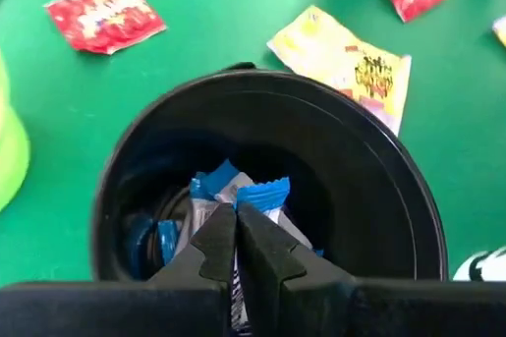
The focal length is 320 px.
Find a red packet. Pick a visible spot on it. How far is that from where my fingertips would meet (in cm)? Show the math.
Where the fingertips would meet: at (237, 218), depth ≈ 11.0 cm
Red packet: at (105, 18), depth ≈ 28.3 cm
Ahead = object depth − fingertip depth = 28.3 − 11.0 = 17.3 cm
Right of the fingertips ≈ -10.1 cm
Down from the fingertips ≈ -14.9 cm
Distance = √(ahead² + right² + down²) = √(17.3² + (-10.1)² + (-14.9)²) = 25.0 cm
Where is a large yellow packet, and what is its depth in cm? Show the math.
Pixel: (317, 47)
Edge pixels: (289, 25), (405, 97)
Size in pixels = √((405 − 289)² + (97 − 25)²) = 137 px
True size ≈ 12.4 cm
Distance from the camera = focal length × true size / size in pixels = 320 × 12.4 / 137 = 29.0 cm
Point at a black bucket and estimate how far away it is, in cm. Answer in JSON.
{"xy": [265, 119], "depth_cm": 17.8}
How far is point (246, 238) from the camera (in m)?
0.083
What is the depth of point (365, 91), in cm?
27.2
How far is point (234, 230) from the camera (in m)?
0.082
